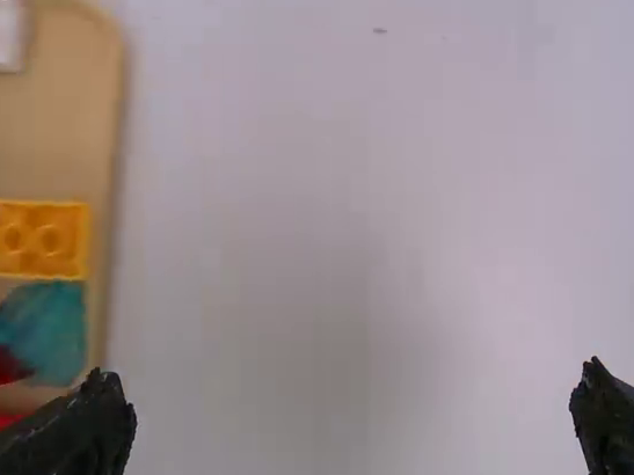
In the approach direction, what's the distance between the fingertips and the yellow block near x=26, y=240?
about 3.7 in

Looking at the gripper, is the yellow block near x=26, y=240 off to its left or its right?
left

